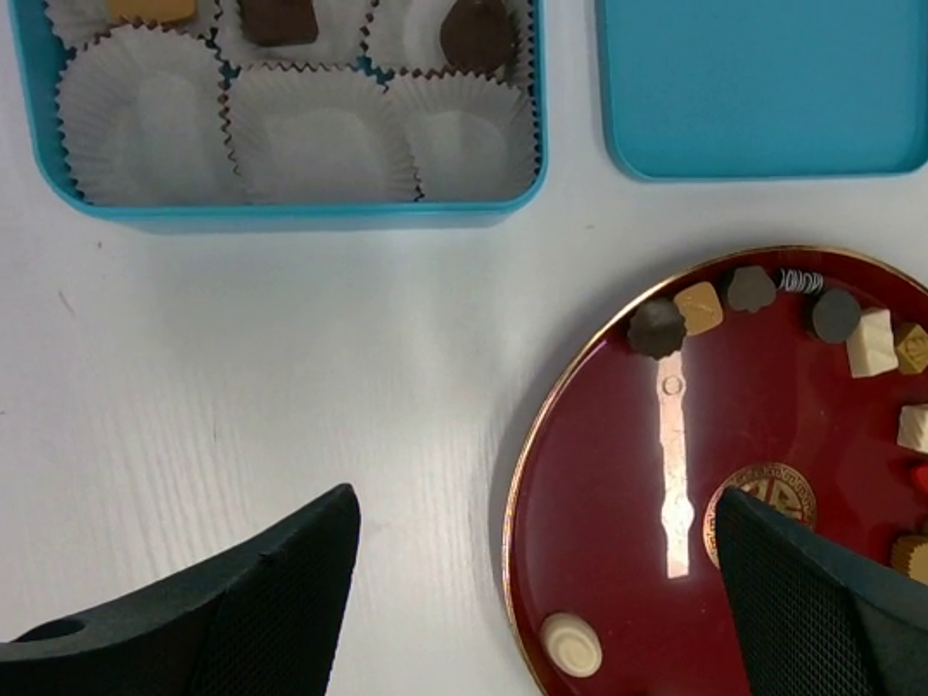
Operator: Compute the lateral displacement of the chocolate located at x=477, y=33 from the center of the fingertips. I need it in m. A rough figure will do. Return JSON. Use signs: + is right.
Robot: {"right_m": -0.03}
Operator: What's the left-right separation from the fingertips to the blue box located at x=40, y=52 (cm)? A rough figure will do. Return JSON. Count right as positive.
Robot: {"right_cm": -18}
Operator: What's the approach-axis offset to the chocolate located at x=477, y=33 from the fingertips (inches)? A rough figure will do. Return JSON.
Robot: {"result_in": 9}
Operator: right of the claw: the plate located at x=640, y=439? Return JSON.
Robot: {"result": true}
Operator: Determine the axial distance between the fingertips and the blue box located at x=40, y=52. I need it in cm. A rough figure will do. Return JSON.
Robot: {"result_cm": 18}
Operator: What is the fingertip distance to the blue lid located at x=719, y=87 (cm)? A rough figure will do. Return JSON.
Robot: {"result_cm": 28}
